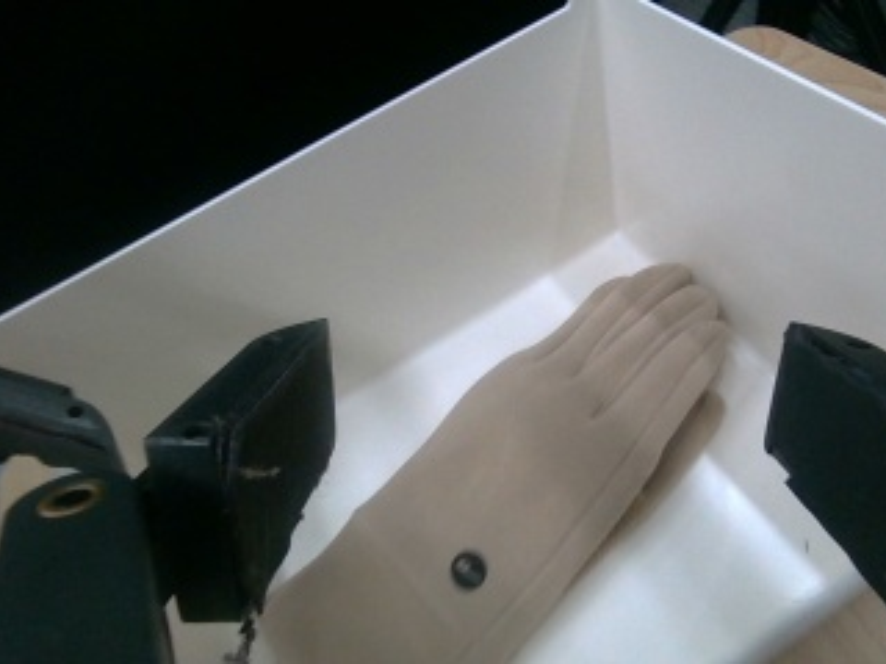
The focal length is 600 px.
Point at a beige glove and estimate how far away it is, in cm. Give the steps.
Pixel: (455, 560)
Edges: (440, 425), (584, 563)
Size in pixels = √((584 - 440)² + (563 - 425)²) = 199 px
Physical size ≈ 8.5 cm
Depth = focal length · physical size / size in pixels = 600 · 8.5 / 199 = 25.6 cm
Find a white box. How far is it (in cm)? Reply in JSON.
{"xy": [616, 148], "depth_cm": 29.4}
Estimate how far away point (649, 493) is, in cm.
26.2
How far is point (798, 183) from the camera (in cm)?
19.9
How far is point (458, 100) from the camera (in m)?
0.243
